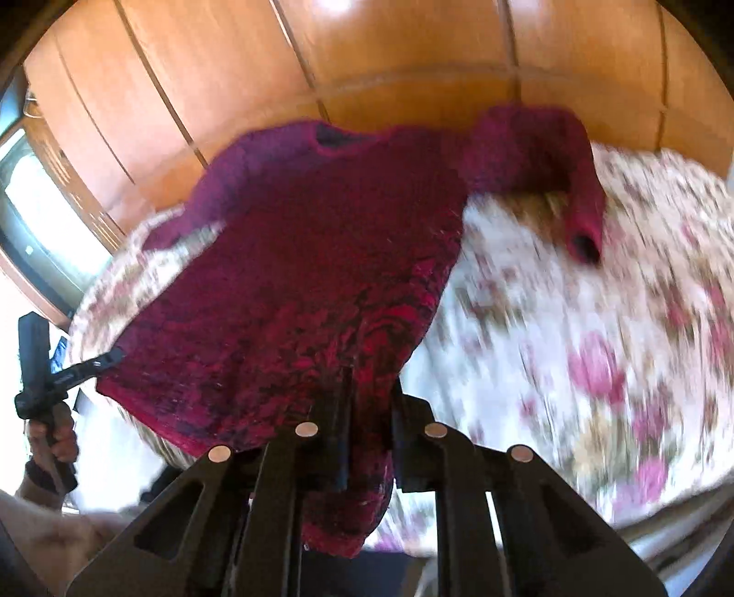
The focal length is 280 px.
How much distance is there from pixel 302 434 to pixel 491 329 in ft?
0.64

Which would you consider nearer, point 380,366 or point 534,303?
point 380,366

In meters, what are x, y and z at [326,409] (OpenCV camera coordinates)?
(-0.013, 0.034, 0.089)

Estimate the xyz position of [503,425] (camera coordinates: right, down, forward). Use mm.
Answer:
(102, 87, 179)

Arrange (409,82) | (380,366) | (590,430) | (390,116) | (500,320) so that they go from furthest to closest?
(390,116), (409,82), (500,320), (590,430), (380,366)

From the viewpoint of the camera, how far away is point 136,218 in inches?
33.19

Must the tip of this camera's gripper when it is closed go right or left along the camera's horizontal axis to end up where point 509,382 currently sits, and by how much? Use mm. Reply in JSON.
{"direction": "right", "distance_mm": 111}

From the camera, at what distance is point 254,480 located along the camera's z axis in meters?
0.07

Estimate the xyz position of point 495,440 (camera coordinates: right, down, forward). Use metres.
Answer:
(0.095, 0.097, 0.174)

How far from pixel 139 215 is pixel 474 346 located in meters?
1.24

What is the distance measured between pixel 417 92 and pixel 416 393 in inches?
20.73

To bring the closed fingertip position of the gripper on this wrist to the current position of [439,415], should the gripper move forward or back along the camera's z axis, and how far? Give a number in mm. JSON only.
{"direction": "forward", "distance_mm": 67}

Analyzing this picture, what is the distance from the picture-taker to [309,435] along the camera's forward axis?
0.244 ft

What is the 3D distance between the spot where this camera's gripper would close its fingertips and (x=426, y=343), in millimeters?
115

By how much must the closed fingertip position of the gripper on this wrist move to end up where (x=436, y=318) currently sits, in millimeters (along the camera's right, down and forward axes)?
(61, -27, 115)

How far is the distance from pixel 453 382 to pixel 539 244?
18.6 cm

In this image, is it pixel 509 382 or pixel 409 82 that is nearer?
pixel 509 382

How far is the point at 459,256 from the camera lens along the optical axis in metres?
0.28

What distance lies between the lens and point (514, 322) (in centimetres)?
22.2

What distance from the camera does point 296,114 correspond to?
1.641 ft

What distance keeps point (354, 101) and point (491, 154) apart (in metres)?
0.33

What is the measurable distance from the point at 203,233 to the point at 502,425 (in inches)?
22.36

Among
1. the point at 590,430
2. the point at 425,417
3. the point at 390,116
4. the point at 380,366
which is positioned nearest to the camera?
the point at 425,417

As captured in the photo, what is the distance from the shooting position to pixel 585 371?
17.8 cm

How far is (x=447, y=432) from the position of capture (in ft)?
0.25

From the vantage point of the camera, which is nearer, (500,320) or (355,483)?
(355,483)

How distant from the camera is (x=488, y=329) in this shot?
0.23 metres
